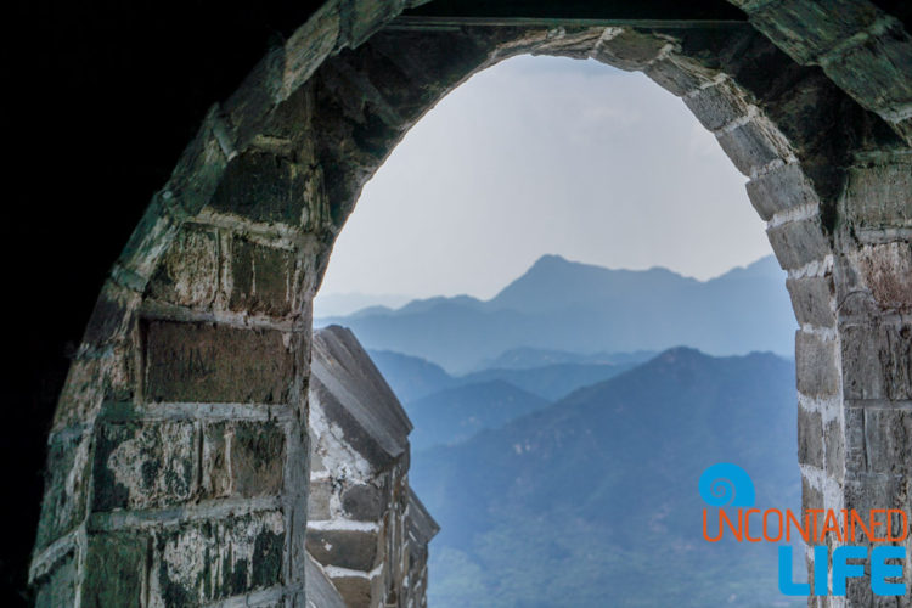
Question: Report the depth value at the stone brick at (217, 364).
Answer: 251 centimeters

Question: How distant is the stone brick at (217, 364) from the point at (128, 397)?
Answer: 21 centimeters

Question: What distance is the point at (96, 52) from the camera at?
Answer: 195 centimeters

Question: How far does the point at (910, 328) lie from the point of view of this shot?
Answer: 284 centimeters

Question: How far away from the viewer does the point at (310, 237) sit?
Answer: 265 centimeters

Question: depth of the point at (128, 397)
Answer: 239 centimeters

